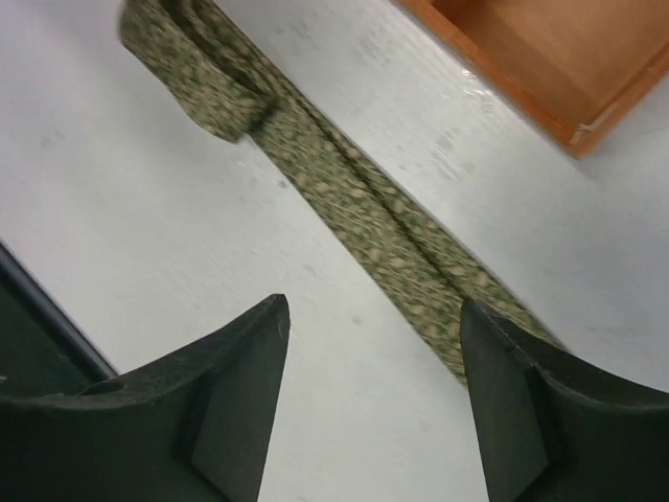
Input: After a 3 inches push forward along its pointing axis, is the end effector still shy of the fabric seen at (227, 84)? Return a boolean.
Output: true
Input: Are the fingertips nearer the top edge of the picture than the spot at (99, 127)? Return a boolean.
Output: false
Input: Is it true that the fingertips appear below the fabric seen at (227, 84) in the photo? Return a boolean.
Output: true
